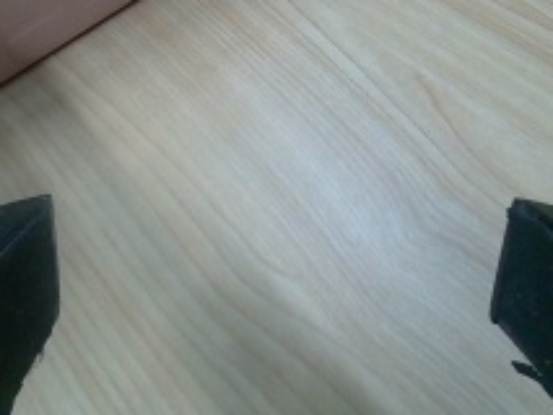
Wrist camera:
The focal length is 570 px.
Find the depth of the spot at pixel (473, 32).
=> about 9.5 inches
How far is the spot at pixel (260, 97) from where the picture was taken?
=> about 9.1 inches
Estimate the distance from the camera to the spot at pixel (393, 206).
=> about 8.1 inches
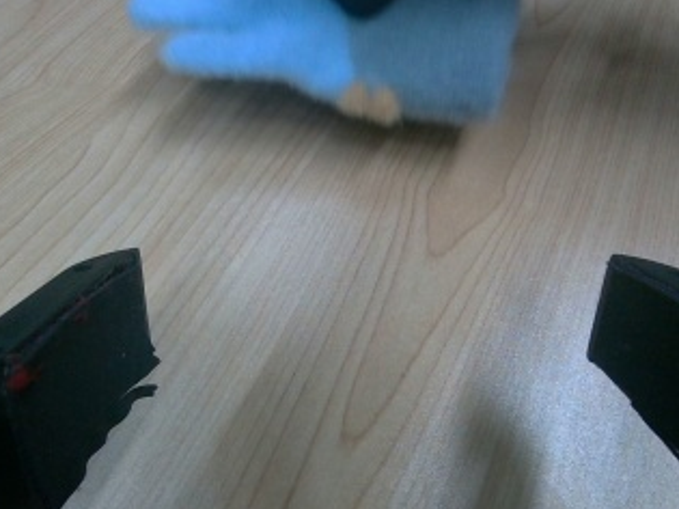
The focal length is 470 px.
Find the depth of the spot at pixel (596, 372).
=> about 4.8 inches
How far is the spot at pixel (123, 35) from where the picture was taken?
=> about 8.1 inches
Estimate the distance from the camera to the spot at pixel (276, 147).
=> about 6.5 inches
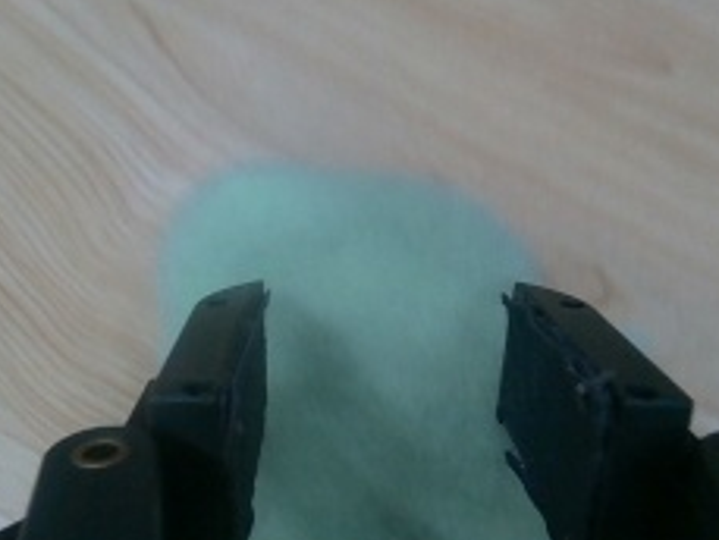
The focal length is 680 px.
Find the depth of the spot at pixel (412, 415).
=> about 5.1 inches
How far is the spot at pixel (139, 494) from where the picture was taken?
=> about 2.1 inches
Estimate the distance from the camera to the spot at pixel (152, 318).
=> about 5.4 inches
